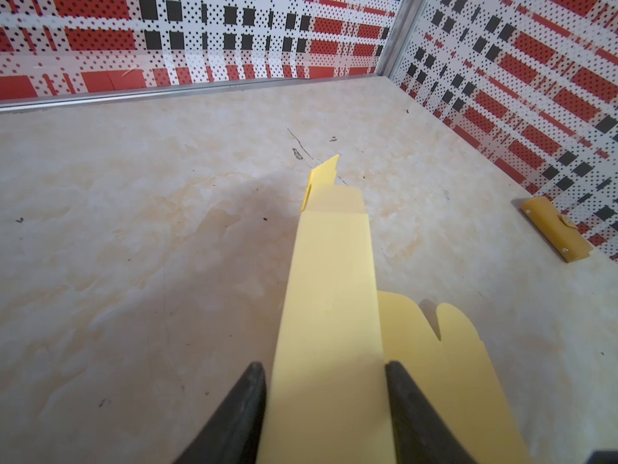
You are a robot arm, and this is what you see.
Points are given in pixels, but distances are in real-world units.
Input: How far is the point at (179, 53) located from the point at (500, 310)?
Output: Approx. 0.529 m.
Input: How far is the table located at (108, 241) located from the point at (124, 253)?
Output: Approx. 0.017 m.
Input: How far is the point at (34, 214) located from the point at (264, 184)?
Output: Approx. 0.190 m.
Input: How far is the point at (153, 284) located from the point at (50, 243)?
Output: Approx. 0.083 m.
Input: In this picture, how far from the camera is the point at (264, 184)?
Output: Approx. 0.305 m.
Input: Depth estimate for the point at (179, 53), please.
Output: Approx. 0.389 m.
